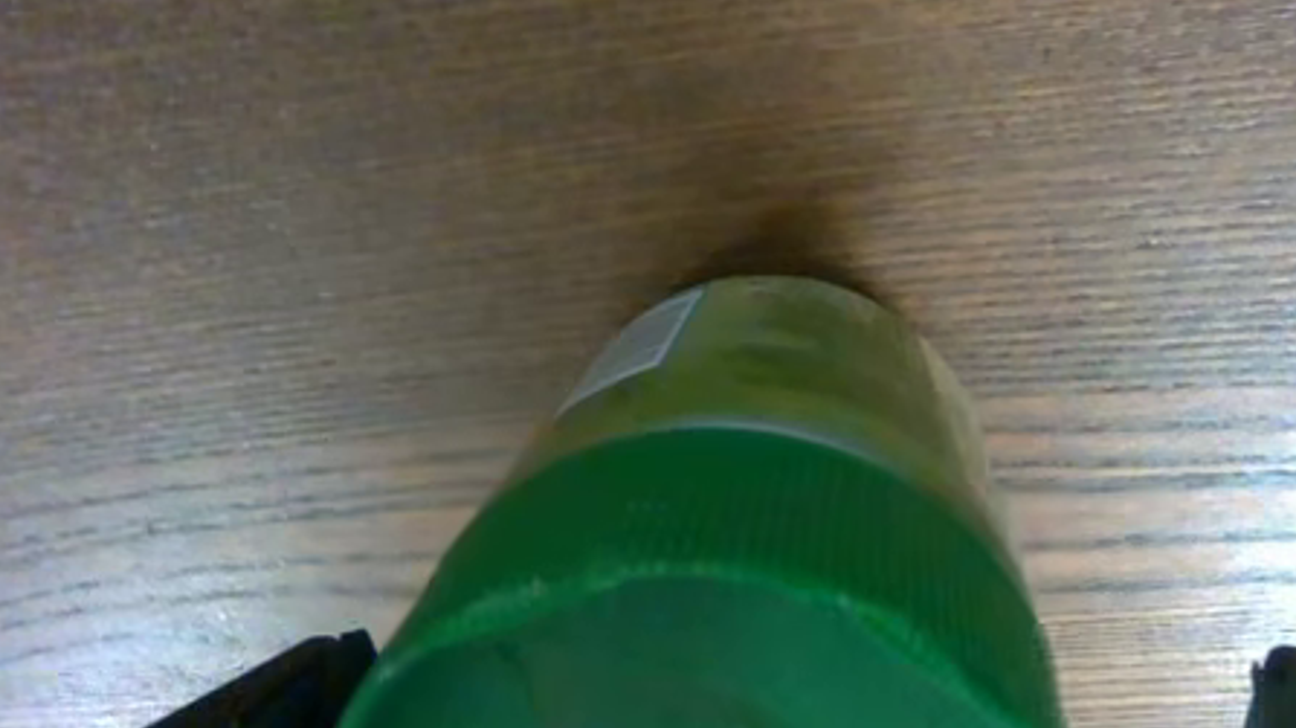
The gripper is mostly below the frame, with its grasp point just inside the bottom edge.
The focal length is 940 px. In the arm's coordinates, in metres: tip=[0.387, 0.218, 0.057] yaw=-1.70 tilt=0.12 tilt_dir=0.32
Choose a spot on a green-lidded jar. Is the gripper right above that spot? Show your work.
Green-lidded jar: pixel (740, 593)
Going straight down, the gripper lands at: (789, 698)
Offset right in the image ≈ -0.002 m
Offset up in the image ≈ 0.023 m
Image right, in the arm's axes = (cos(yaw), sin(yaw)) = (cos(-1.70), sin(-1.70)) = (-0.129, -0.992)
Image up, in the arm's axes = (-sin(yaw), cos(yaw)) = (0.992, -0.129)
Move = offset right · image right + offset up · image up = -0.002 · (-0.129, -0.992) + 0.023 · (0.992, -0.129) = (0.023, -0.001) m
Goal = tip + move = (0.387, 0.218) + (0.023, -0.001) = (0.410, 0.217) m
Length of the move = √(0.023² + (-0.001)²) = 0.023 m
Lined up (within 0.02 m)? 0.023 ≥ 0.02, so no
